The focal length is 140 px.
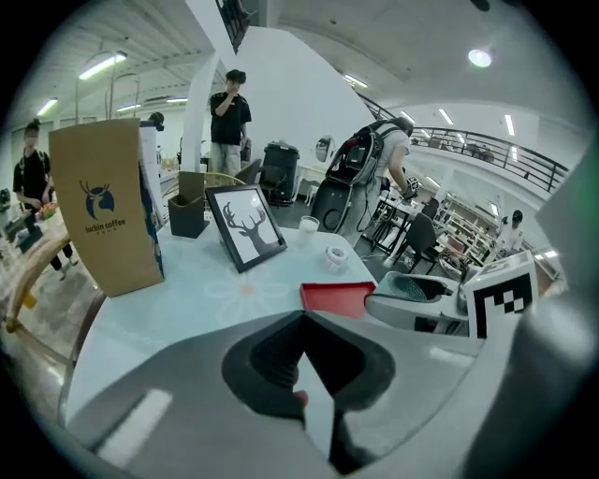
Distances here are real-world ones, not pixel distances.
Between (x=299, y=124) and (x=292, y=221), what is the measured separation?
6.276 feet

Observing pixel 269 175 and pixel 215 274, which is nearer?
pixel 215 274

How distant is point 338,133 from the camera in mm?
2442

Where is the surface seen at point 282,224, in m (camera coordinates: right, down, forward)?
(-0.253, -0.235, 1.892)

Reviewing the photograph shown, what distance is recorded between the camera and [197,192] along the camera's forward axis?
0.310 m

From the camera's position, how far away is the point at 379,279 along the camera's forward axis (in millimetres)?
1467

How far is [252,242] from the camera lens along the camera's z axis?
1.023 ft

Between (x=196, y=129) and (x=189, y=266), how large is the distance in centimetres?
240.0

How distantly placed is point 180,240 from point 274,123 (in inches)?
110.55

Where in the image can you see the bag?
(106, 210)

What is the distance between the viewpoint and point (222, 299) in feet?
0.721

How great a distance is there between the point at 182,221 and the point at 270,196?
1.974 meters

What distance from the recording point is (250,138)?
2.136m

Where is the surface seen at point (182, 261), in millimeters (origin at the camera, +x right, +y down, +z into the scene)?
(-257, 44, 255)

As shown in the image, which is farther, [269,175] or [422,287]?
[269,175]

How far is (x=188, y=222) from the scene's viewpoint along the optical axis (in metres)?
0.301

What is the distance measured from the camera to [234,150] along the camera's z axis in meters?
1.400

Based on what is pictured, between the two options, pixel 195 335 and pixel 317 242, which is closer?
pixel 195 335
